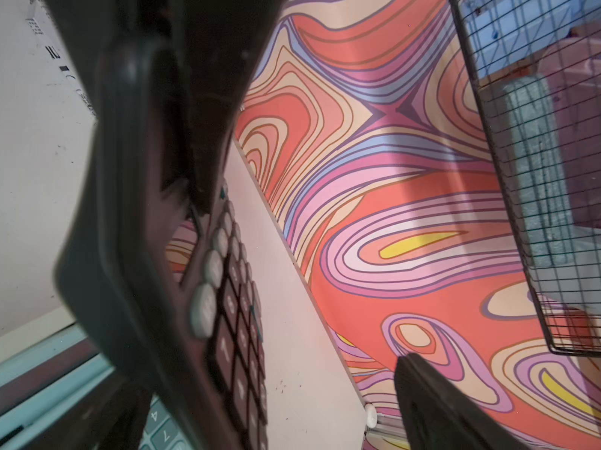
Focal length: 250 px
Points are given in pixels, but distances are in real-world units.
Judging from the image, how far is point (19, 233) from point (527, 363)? I'd say 76.7cm.
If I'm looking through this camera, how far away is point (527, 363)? 49.4cm from the camera.
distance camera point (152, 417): It's 18.7cm away.
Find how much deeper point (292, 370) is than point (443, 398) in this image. by 40.6cm
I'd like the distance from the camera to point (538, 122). That's 21.7cm.
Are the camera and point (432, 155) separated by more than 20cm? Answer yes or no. yes
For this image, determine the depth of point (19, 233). 22.1cm from the camera.
